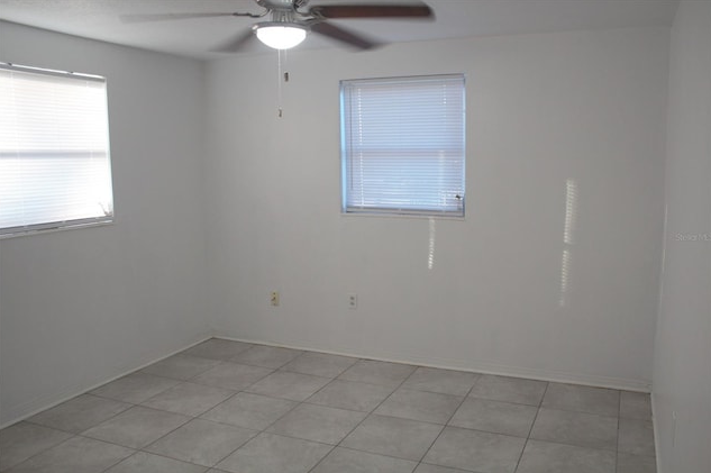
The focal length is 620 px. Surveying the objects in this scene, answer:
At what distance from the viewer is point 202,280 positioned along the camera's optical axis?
504 centimetres

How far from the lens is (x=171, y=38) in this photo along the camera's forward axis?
152 inches

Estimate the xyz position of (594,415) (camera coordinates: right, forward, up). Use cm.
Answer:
(137, 354, -103)

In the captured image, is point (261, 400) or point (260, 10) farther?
point (261, 400)

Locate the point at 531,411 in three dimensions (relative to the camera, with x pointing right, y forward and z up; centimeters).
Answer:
(103, 361, -103)

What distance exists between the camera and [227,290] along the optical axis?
506 centimetres

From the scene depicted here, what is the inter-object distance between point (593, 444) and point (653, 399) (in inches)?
27.0

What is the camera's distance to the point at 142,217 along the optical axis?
4396mm

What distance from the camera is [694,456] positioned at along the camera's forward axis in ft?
6.02

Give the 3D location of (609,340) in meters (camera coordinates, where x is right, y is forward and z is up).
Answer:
(1.61, 3.91, -0.66)

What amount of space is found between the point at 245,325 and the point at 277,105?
178 centimetres

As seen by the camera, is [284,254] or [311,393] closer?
[311,393]

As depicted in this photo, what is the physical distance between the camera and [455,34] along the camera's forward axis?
389 centimetres

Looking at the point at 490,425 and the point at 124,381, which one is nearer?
the point at 490,425

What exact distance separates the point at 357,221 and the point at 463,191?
80cm

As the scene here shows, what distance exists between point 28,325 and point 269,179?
195cm

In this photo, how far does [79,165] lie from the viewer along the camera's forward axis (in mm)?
3924

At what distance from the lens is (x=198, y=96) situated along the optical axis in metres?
4.86

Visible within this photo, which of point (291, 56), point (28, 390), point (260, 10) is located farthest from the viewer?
point (291, 56)

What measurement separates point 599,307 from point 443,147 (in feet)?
4.76

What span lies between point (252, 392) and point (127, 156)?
1817 mm

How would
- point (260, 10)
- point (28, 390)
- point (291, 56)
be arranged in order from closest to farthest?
point (260, 10) → point (28, 390) → point (291, 56)

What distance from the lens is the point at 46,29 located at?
142 inches
